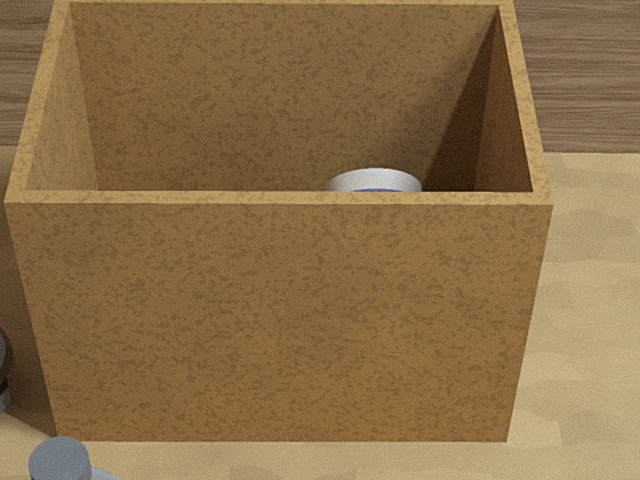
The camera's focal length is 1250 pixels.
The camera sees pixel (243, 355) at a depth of 77.1 cm.
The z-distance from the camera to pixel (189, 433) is 82.8 cm.
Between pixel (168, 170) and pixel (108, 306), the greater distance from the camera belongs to pixel (168, 170).
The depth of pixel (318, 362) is 77.6 cm.
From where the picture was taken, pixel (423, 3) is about 81.6 cm away.
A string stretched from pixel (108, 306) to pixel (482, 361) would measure 23.3 cm.
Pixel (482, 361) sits 77.7 cm from the camera.
